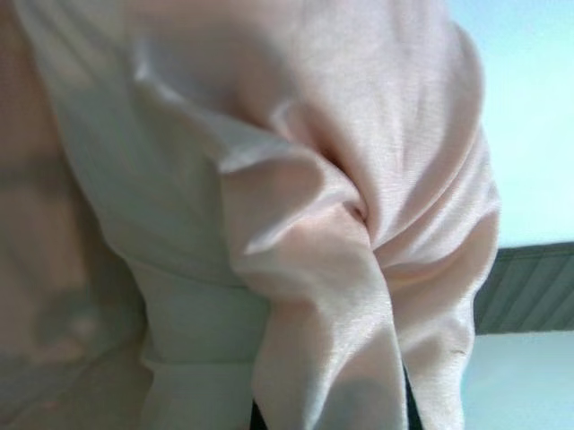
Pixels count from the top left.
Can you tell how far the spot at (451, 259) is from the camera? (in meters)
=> I'd estimate 0.110 m.
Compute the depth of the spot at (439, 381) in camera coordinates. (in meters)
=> It's roughly 0.106 m from the lens.
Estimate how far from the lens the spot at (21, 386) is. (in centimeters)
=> The spot at (21, 386) sits about 17.8 cm away.
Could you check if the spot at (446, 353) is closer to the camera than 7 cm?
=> nope
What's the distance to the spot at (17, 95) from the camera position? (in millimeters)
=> 140 mm from the camera.
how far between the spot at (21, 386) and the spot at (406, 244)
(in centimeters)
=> Approximately 19.7 cm.
